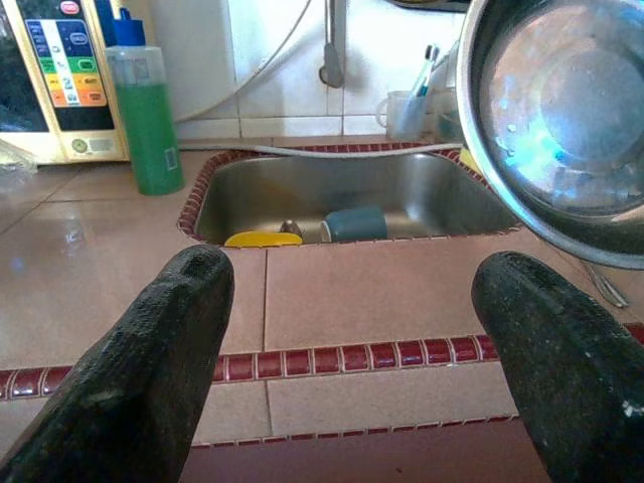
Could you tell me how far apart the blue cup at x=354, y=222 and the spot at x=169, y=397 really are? 23.2 inches
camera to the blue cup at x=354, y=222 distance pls 25.5 inches
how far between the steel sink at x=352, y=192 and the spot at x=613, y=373 26.6 inches
